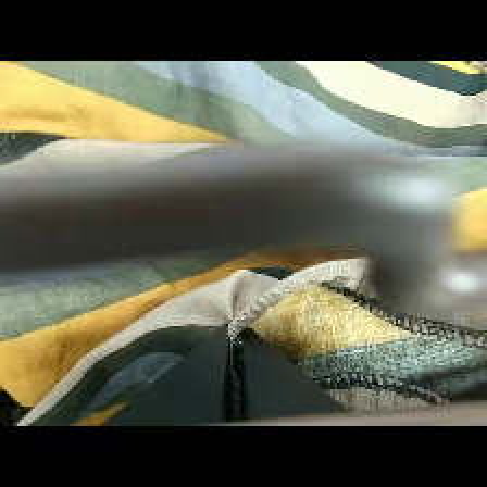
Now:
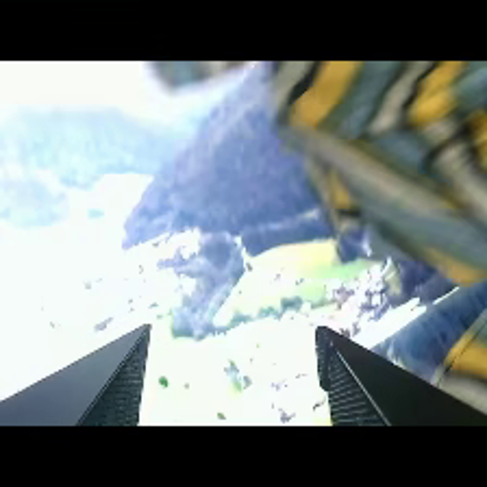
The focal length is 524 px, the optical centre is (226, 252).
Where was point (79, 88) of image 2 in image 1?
out of view
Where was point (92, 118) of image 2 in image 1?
out of view
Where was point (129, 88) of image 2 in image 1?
out of view
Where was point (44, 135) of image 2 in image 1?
out of view
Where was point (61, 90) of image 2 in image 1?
out of view
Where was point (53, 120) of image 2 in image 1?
out of view
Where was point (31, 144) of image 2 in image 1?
out of view
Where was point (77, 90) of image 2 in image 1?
out of view
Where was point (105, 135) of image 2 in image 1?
out of view
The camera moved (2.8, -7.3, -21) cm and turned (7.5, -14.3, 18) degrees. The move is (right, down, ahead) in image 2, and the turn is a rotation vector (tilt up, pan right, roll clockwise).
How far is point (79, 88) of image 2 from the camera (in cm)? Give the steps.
Same point in image 1: out of view, so can't triangulate
Estimated depth ≈ 49.0 cm
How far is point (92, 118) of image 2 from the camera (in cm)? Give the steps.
Same point in image 1: out of view, so can't triangulate
Estimated depth ≈ 49.4 cm
